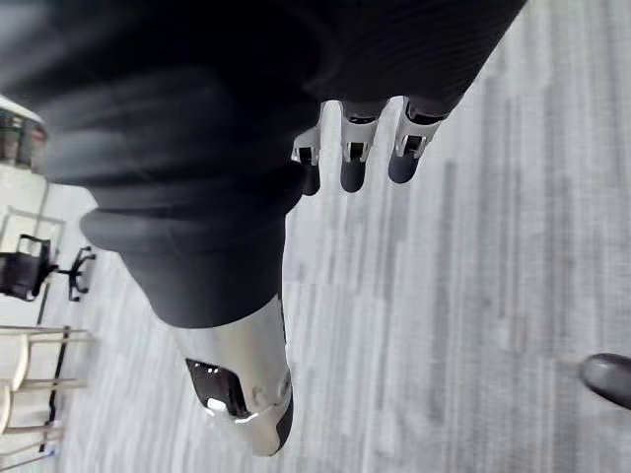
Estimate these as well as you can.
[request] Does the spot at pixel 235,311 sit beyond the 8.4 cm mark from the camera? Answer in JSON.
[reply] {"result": false}
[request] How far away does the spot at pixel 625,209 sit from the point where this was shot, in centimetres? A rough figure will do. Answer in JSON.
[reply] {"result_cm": 47}
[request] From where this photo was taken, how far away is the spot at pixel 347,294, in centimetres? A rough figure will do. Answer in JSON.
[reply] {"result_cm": 77}
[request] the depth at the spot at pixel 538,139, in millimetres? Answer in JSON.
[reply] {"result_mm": 571}
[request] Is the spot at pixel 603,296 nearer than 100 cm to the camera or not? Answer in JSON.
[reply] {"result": true}
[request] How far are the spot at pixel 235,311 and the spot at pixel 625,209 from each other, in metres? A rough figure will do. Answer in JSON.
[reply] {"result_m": 0.66}
